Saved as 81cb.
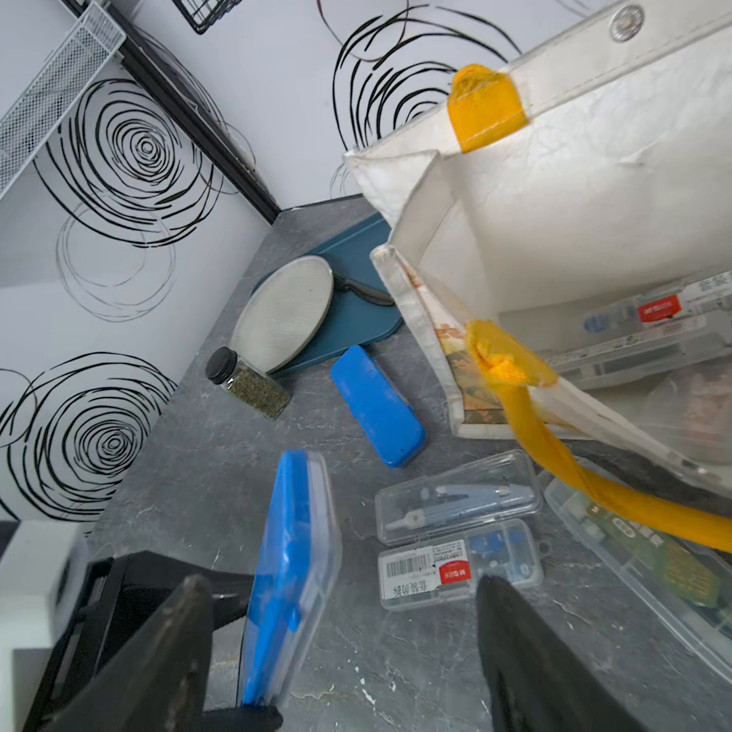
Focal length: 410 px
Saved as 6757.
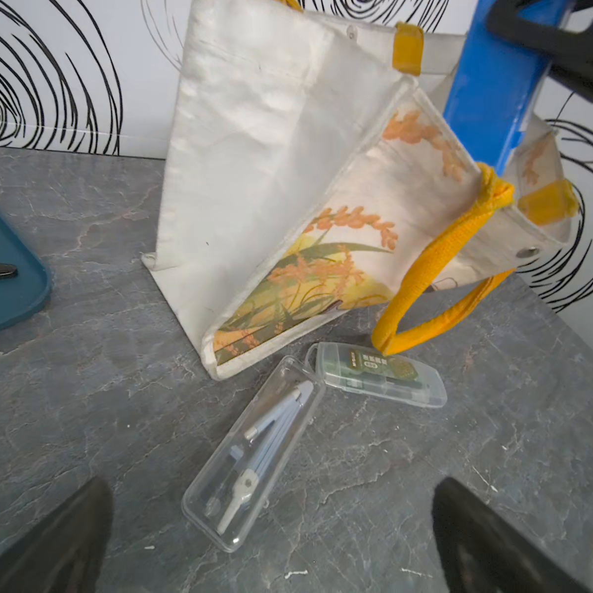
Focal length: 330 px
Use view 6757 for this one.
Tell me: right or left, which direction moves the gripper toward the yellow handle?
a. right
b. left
a.
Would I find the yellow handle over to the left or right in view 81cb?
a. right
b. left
a.
